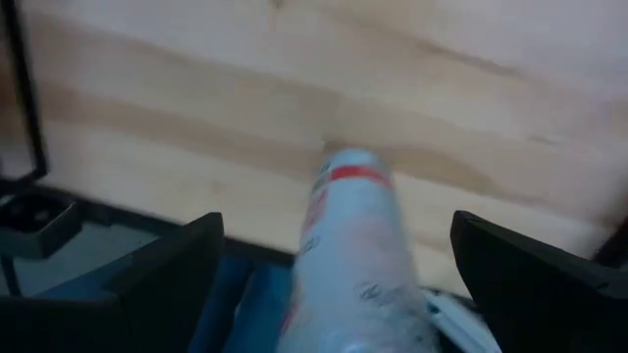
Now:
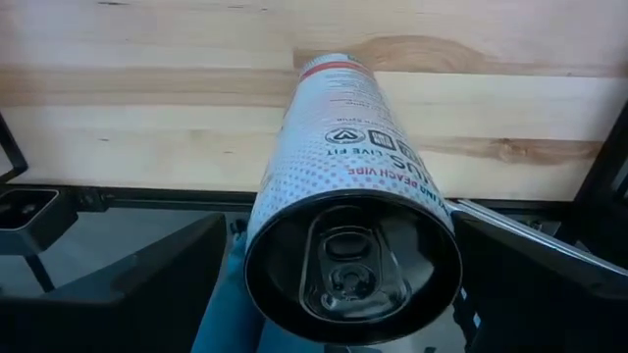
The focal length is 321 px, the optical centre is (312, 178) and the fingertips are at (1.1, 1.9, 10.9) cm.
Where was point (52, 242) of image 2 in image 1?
[54, 251]
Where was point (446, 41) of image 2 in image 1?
[463, 163]
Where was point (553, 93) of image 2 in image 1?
[545, 226]
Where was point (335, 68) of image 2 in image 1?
[365, 178]
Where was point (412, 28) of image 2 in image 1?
[435, 145]
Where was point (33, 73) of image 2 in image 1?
[80, 95]
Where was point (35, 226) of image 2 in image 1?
[44, 233]
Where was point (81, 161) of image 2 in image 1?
[101, 179]
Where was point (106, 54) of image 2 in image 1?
[154, 98]
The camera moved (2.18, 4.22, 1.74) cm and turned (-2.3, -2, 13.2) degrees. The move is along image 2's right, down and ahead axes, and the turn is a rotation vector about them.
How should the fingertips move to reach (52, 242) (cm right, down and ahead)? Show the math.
Same point in image 1: (54, 251)
Lens distortion: small
Corrected for the turn = (54, 251) rotated by (2.3, 2, -13.2) degrees = (96, 289)
Parallax in y = 289 - 242 = 47 px
Pixels from centre = 289 - 178 = 111 px
Depth = (focal length × move down - pixels from centre × move ahead) / parallax = (321 × 4.22 - 111 × 1.74) / 47 = (1354.62 - 193.14) / 47 = 1161.48 / 47 = 24.7 cm
Right of the camera ≈ -20.3 cm
Down from the camera ≈ 5.1 cm
From the fingertips = (right, down, depth) - fingertips = (-20.3, 5.1, 24.7) - (1.1, 1.9, 10.9) = (-21.4, 3.2, 13.8) cm
Would closing now pinch that exact spot? no
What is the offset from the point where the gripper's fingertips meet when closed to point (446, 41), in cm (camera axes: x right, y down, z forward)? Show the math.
Same point in image 1: (463, 163)
Lens distortion: small
Corrected for the turn = (463, 163) rotated by (2.3, 2, -13.2) degrees = (468, 114)
Parallax in y = 114 - 41 = 73 px
Pixels from centre = 114 - 178 = -64 px
Depth = (focal length × move down - pixels from centre × move ahead) / parallax = (321 × 4.22 - (-64) × 1.74) / 73 = (1354.62 - (-111.36)) / 73 = 1465.98 / 73 = 20.1 cm
Right of the camera ≈ 8.5 cm
Down from the camera ≈ -8.6 cm
From the fingertips = (right, down, depth) - fingertips = (8.5, -8.6, 20.1) - (1.1, 1.9, 10.9) = (7.4, -10.5, 9.2) cm
Would closing now pinch that exact spot? no
